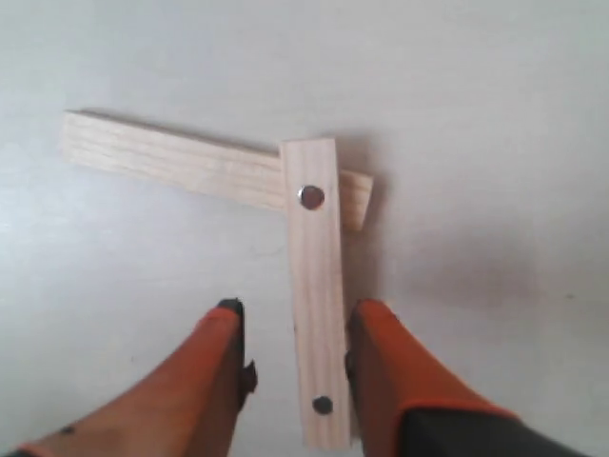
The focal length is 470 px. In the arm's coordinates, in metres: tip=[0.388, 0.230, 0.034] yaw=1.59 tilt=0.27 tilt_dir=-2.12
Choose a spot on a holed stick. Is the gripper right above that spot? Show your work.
Holed stick: pixel (314, 287)
Going straight down, the gripper lands at: (319, 294)
Error right in the picture ≈ -0.002 m
Error up in the picture ≈ 0.002 m
Picture right, in the arm's axes = (cos(yaw), sin(yaw)) = (cos(1.59), sin(1.59)) = (-0.019, 1.000)
Picture up, in the arm's axes = (-sin(yaw), cos(yaw)) = (-1.000, -0.019)
Move = error right × picture right + error up × picture up = -0.002 × (-0.019, 1.000) + 0.002 × (-1.000, -0.019) = (-0.002, -0.002) m
Goal = tip + move = (0.388, 0.230) + (-0.002, -0.002) = (0.386, 0.228) m
Distance to move = √((-0.002)² + (-0.002)²) = 0.003 m
Lined up (within 0.02 m)? 0.003 < 0.02, so yes
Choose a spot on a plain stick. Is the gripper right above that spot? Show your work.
Plain stick: pixel (176, 160)
Going straight down, the gripper lands at: (319, 294)
Error right in the picture ≈ -0.052 m
Error up in the picture ≈ 0.038 m
Picture right, in the arm's axes = (cos(yaw), sin(yaw)) = (cos(1.59), sin(1.59)) = (-0.019, 1.000)
Picture up, in the arm's axes = (-sin(yaw), cos(yaw)) = (-1.000, -0.019)
Move = error right × picture right + error up × picture up = -0.052 × (-0.019, 1.000) + 0.038 × (-1.000, -0.019) = (-0.037, -0.053) m
Goal = tip + move = (0.388, 0.230) + (-0.037, -0.053) = (0.351, 0.177) m
Distance to move = √((-0.037)² + (-0.053)²) = 0.065 m
Lined up (within 0.02 m)? 0.065 ≥ 0.02, so no
